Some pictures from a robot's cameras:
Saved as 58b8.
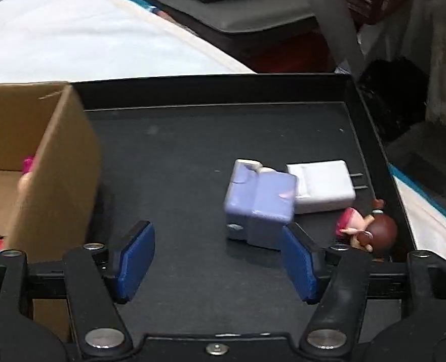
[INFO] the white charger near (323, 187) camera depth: 0.256 meters.
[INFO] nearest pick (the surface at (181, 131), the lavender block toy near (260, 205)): The lavender block toy near (260, 205).
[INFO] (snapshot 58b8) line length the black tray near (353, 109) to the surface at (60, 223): 0.251 meters.
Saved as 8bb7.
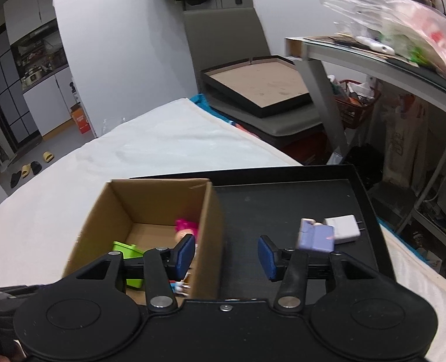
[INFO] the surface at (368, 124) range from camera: 0.622 meters.
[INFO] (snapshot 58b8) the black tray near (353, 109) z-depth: 0.314 meters.
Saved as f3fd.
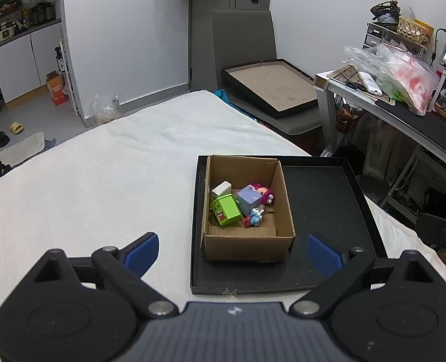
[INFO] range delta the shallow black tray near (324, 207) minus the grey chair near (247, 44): -0.456 meters.
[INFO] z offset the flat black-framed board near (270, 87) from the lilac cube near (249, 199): 0.469 meters.
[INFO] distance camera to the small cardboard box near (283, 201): 0.440 meters.
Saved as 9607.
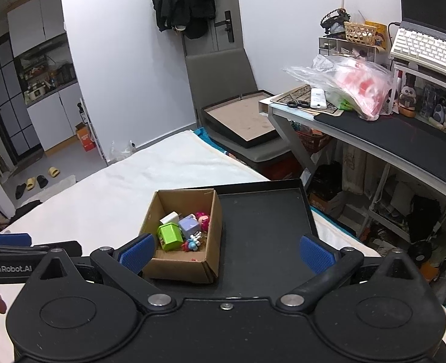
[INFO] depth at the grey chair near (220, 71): 1.015 meters.
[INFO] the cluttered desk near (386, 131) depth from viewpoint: 0.382 meters.
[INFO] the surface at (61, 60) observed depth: 2.031 meters.
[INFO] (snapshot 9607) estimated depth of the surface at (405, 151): 0.323 meters.
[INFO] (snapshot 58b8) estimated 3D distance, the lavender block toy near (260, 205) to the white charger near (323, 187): 0.056 meters.
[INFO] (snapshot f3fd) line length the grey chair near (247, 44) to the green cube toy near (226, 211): 0.853 meters.
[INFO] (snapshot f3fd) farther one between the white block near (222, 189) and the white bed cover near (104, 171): The white bed cover.
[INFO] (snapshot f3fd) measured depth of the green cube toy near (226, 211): 0.451 meters.
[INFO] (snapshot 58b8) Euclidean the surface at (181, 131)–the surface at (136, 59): 0.139 meters.
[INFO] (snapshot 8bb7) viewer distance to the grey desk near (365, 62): 0.210 meters.
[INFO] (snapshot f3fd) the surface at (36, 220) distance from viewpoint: 0.464 meters.
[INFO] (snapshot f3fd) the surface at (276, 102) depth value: 0.875 meters.
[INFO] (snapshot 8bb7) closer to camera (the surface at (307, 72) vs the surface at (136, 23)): The surface at (307, 72).
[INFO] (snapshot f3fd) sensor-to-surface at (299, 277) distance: 0.412 meters.
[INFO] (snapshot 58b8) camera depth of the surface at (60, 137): 0.202 meters.
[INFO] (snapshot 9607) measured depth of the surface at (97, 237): 0.551 meters.
